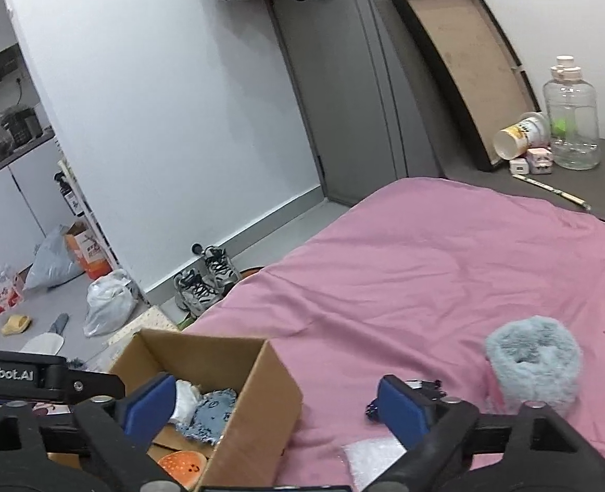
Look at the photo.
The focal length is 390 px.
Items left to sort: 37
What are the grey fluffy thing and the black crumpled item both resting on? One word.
Bed

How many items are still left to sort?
There are 37 items left to sort.

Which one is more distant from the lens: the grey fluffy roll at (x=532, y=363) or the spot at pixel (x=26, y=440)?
the grey fluffy roll at (x=532, y=363)

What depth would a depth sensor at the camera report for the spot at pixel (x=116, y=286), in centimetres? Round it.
about 135 cm

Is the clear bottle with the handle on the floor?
No, it's up on the dark surface at the back right.

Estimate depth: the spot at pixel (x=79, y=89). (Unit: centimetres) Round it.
about 108 cm

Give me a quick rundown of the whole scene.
Two dark robot arms with blue parts reach in from the bottom of a home room, by a bed with a pink cover. An open cardboard box with mixed items sits at the lower left, and a fluffy grey-blue item lies on the cover to the right. Behind are sneakers by a white wall, a grey door, bags on the floor and a clear bottle on a dark surface.

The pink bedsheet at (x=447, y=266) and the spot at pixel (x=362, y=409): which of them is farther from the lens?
the pink bedsheet at (x=447, y=266)

